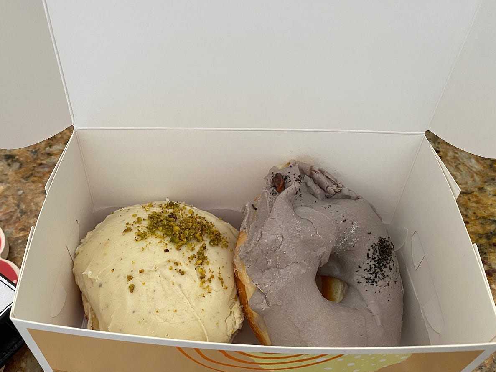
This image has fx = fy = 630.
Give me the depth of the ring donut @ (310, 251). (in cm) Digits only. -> 31.9
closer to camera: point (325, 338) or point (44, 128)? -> point (325, 338)
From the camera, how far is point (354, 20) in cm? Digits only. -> 31.2
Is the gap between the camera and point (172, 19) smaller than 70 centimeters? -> yes
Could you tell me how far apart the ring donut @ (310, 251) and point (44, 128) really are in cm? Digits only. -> 16.0
